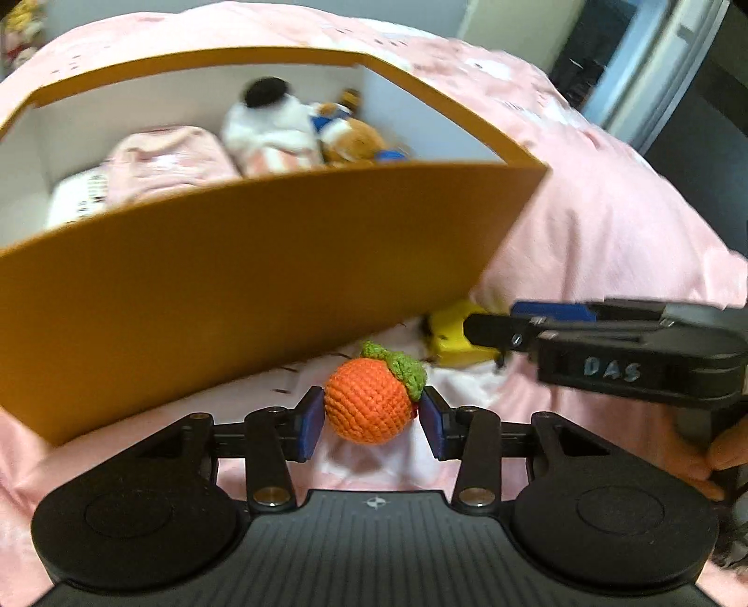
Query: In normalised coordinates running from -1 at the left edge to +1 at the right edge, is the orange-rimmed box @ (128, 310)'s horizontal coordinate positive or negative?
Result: negative
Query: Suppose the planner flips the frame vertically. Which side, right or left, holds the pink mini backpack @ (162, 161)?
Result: left
